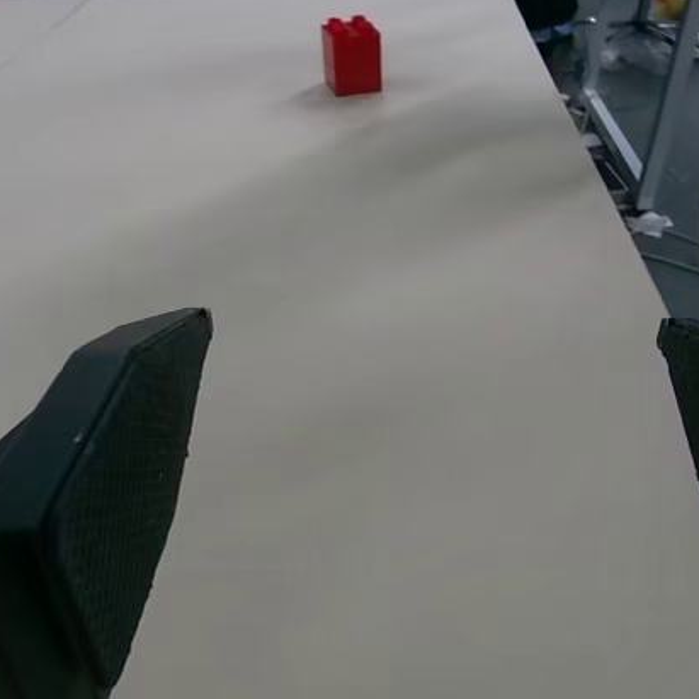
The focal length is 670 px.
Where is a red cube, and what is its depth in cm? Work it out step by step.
Location: (349, 45)
Endpoints: (350, 21), (354, 94)
Apparent size = sqrt((354 - 350)^2 + (94 - 21)^2) = 73 px
True size ≈ 4.5 cm
Distance = focal length * true size / apparent size = 670 * 4.5 / 73 = 41.3 cm
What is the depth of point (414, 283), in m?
0.273
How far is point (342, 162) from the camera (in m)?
0.366
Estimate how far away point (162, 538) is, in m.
0.081
